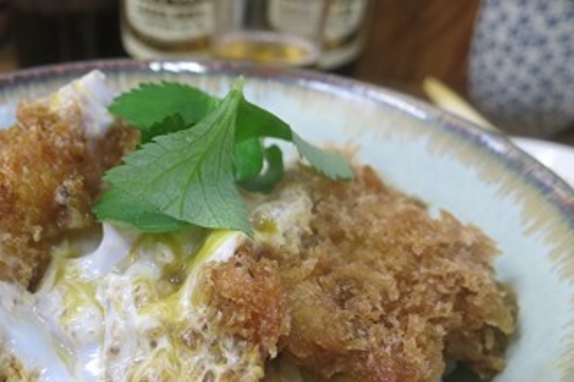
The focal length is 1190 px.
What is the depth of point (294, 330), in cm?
21.3
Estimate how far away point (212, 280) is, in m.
0.208
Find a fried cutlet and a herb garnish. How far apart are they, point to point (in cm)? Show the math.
Fried cutlet: pixel (13, 250), depth ≈ 21.6 cm
Herb garnish: pixel (199, 159), depth ≈ 22.1 cm
Gap across the image ≈ 3.8 cm
Depth gap = 22.1 - 21.6 = 0.5 cm
Distance = sqrt(gap across the image^2 + depth gap^2) = sqrt(3.8^2 + 0.5^2) = 3.8 cm
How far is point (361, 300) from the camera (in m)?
0.219
